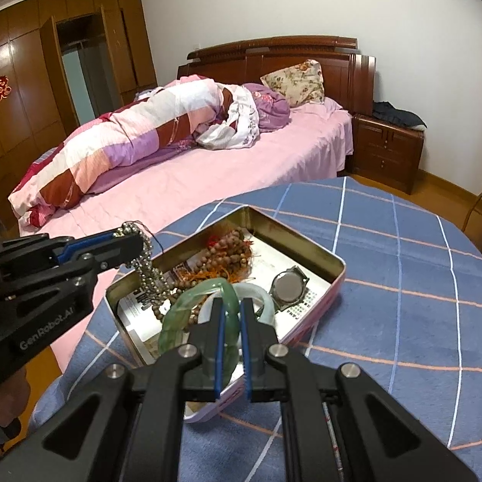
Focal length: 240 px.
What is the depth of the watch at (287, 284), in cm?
24.7
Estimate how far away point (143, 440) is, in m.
0.039
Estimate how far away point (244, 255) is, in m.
0.253
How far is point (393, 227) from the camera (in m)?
0.281
